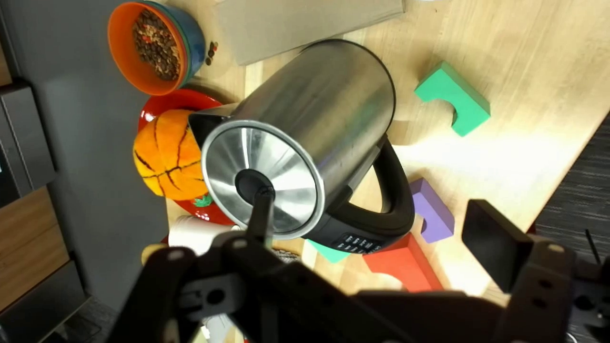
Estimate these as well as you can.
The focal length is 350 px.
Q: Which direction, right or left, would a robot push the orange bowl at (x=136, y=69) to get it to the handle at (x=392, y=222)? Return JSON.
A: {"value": "right"}
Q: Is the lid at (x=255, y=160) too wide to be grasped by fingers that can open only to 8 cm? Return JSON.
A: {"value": true}
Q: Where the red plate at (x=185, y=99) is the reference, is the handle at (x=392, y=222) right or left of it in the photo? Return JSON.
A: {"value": "right"}
